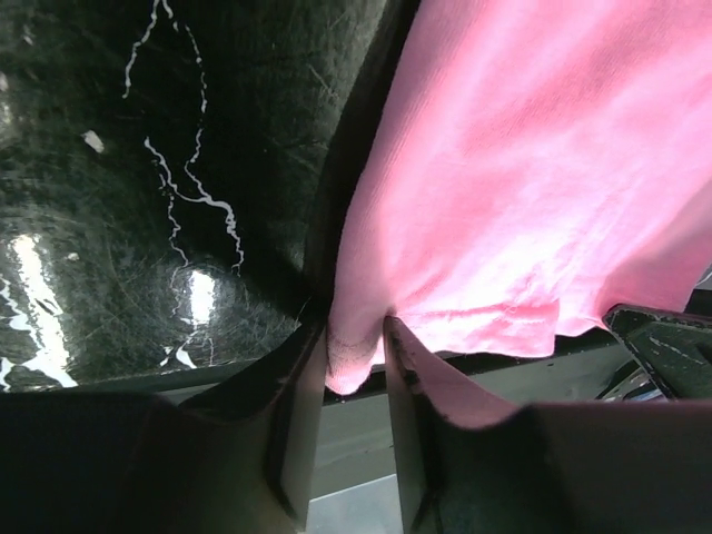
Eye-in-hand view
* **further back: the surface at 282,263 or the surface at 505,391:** The surface at 505,391.
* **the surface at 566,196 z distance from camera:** 14.0 centimetres.
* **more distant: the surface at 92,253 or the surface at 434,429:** The surface at 92,253.
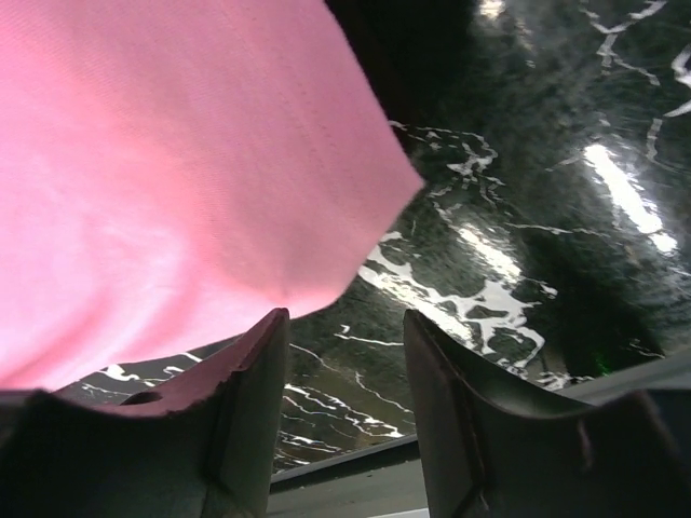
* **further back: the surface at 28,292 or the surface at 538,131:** The surface at 28,292.
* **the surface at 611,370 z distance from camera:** 21.3 centimetres.
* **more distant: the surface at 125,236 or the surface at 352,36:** The surface at 125,236.
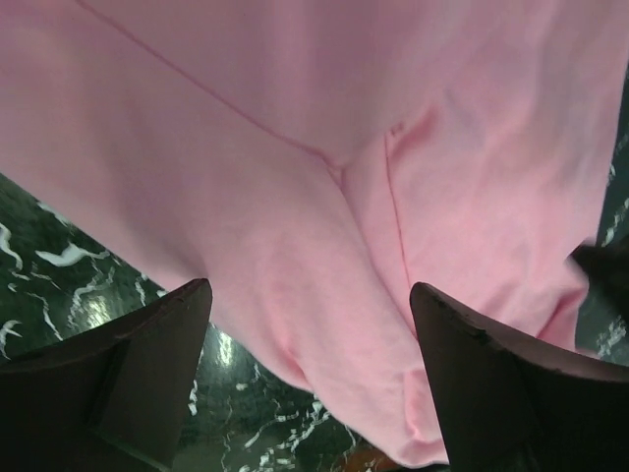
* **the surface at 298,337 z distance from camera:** 21.3 centimetres.
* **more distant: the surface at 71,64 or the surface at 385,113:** The surface at 385,113.
